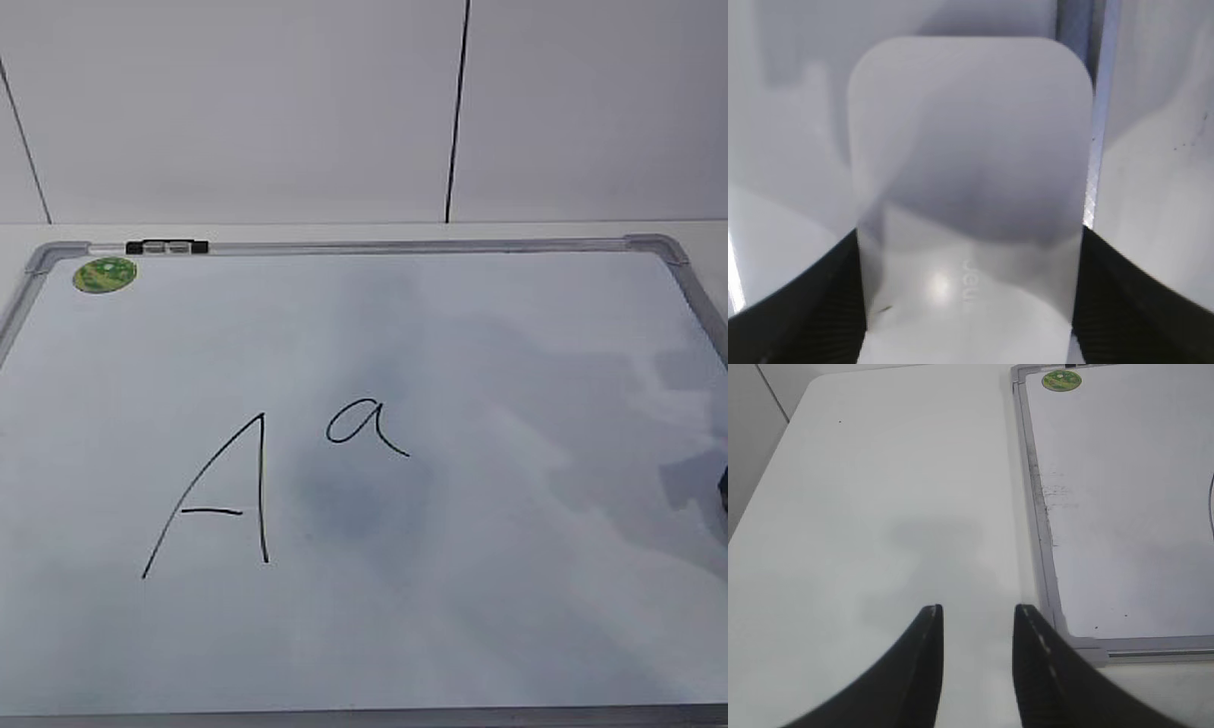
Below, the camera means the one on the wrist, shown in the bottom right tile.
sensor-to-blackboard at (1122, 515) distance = 0.379 m
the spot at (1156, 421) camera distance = 0.459 m
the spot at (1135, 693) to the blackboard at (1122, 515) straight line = 0.170 m
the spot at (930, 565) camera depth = 0.375 m
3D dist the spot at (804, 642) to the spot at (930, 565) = 0.132 m
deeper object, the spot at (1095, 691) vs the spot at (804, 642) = the spot at (804, 642)
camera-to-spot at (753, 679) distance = 0.321 m
